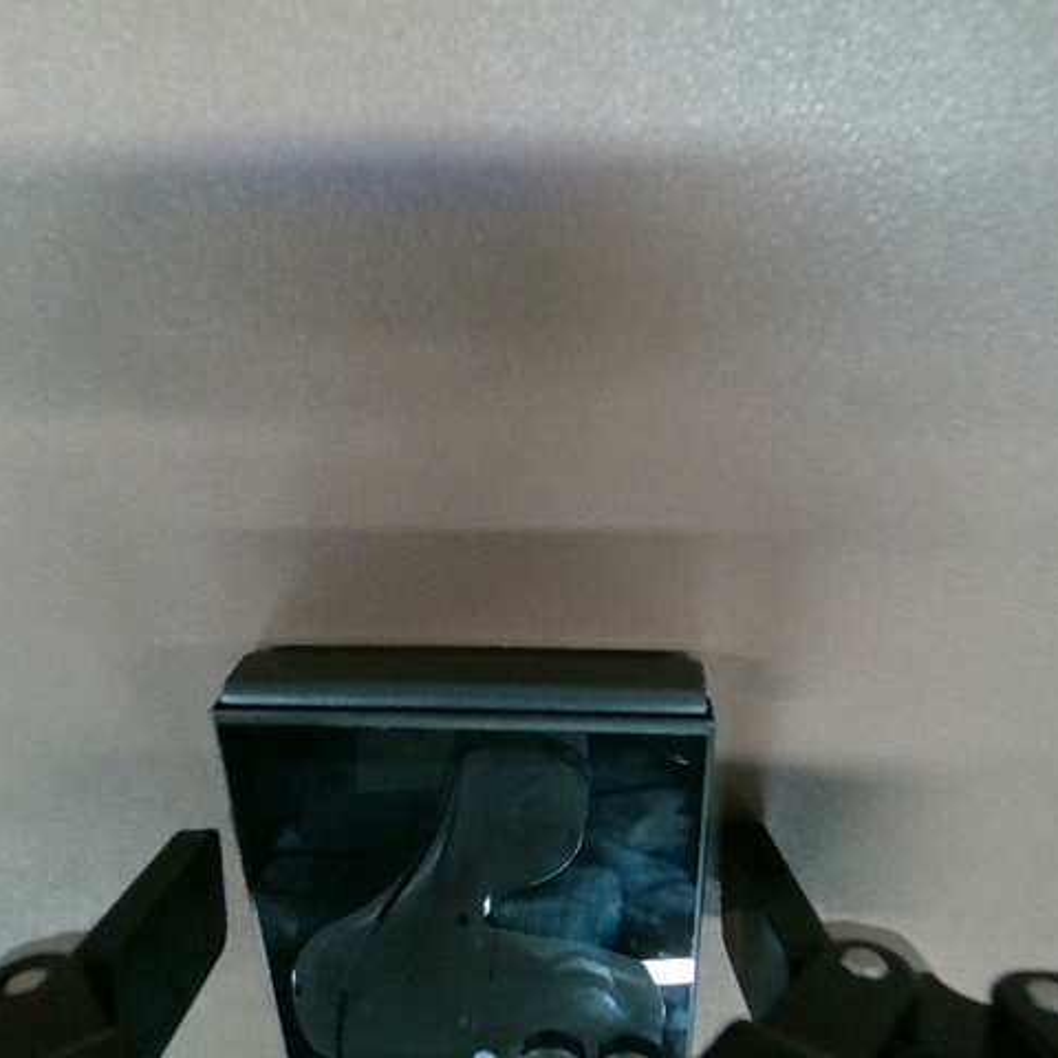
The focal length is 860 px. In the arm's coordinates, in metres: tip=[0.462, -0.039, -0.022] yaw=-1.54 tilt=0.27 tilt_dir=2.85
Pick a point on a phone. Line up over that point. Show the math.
Phone: pixel (463, 849)
Spot straight below the gripper: (473, 842)
Gap right in the image ≈ 0.003 m
Gap up in the image ≈ 0.024 m
Image right, in the arm's axes = (cos(yaw), sin(yaw)) = (cos(-1.54), sin(-1.54)) = (0.031, -1.000)
Image up, in the arm's axes = (-sin(yaw), cos(yaw)) = (1.000, 0.031)
Move = gap right * image right + gap up * image up = 0.003 * (0.031, -1.000) + 0.024 * (1.000, 0.031) = (0.024, -0.002) m
New position = tip + move = (0.462, -0.039) + (0.024, -0.002) = (0.486, -0.041) m
Length of the move = sqrt(0.024^2 + (-0.002)^2) = 0.024 m
Lined up already (within 0.02 m)? 0.024 >= 0.02, so no
